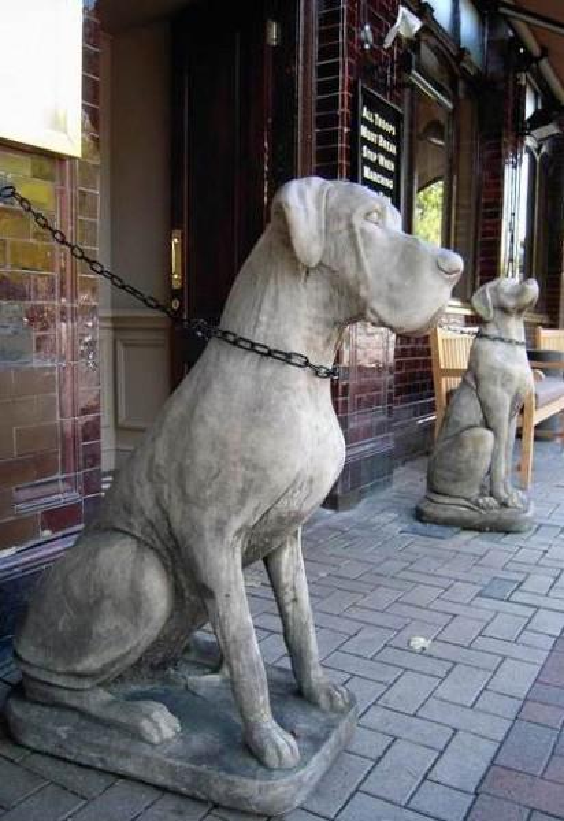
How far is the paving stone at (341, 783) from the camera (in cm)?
204.5
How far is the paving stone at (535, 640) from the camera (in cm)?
306.4
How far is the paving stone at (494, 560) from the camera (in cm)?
413.7
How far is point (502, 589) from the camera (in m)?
3.658
